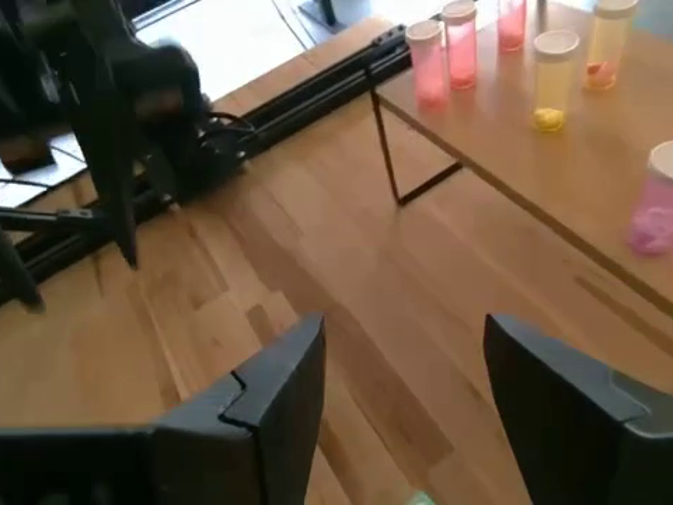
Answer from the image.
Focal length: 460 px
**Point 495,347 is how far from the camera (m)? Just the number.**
0.097

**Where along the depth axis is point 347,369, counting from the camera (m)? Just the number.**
0.407

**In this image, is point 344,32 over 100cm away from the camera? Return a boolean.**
false

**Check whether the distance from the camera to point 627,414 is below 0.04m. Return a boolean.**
false

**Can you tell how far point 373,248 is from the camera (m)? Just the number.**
0.482

